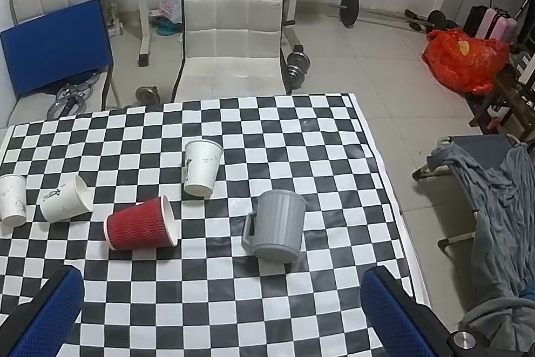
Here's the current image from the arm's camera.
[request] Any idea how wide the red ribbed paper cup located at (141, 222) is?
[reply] roughly 3.0 inches
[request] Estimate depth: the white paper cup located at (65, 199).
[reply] roughly 21.8 inches
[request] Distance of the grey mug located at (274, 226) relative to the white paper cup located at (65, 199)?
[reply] roughly 14.5 inches
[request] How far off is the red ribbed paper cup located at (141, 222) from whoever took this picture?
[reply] roughly 20.3 inches
